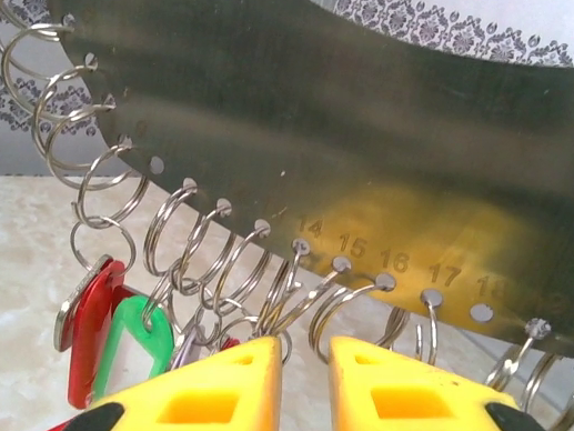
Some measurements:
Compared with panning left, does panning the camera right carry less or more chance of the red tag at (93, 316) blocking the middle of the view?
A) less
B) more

A) less

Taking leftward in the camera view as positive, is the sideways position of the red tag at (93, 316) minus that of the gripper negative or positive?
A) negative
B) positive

B) positive

